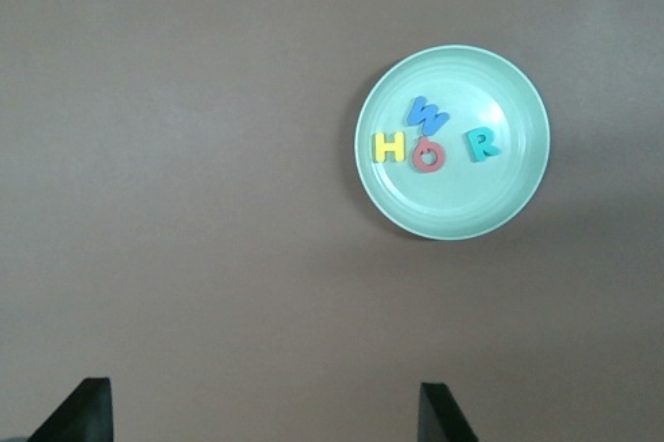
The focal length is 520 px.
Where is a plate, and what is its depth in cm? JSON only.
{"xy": [451, 135], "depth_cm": 55.7}
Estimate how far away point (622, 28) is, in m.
0.545
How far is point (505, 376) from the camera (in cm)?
59.1
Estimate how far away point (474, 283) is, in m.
0.581
